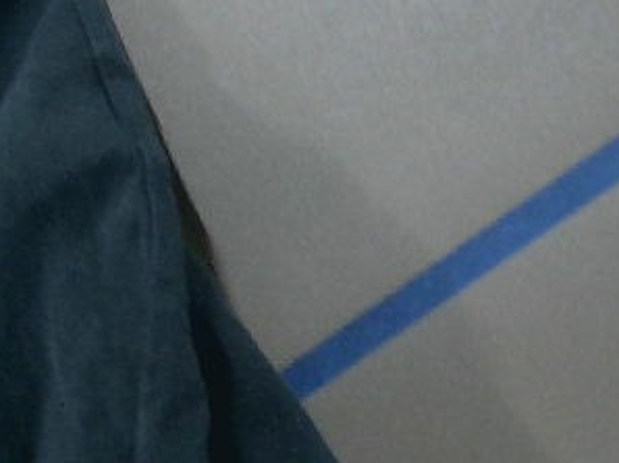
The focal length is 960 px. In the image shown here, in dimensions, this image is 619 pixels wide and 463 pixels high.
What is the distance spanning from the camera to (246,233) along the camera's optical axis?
0.252 metres

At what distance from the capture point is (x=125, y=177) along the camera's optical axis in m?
0.247

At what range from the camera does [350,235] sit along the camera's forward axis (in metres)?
0.245

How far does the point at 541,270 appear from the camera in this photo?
0.763 ft

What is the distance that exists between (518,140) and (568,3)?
3.8 centimetres

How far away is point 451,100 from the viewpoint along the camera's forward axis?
247 mm

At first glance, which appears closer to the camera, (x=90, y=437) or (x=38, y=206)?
(x=90, y=437)

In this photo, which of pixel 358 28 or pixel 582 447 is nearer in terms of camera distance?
pixel 582 447

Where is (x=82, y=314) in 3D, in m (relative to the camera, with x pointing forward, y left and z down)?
(0.240, 0.056, 0.021)

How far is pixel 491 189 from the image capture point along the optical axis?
0.786 feet

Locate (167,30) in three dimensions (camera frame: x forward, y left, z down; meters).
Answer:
(0.272, 0.040, -0.056)

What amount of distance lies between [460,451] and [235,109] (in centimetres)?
10.8

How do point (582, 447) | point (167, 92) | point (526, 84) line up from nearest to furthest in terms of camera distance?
1. point (582, 447)
2. point (526, 84)
3. point (167, 92)

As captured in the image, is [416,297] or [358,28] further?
[358,28]

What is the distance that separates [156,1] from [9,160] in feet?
0.200

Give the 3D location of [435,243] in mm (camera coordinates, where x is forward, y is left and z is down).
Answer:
(240, -32, 3)

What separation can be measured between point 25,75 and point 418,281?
0.120m

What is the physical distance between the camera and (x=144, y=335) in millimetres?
233

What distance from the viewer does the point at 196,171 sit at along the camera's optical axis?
25.9cm

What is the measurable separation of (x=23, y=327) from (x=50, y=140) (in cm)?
5.0

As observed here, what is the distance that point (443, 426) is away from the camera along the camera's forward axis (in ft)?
0.753

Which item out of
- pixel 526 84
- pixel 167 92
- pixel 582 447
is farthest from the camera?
pixel 167 92

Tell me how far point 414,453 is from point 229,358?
1.97 inches
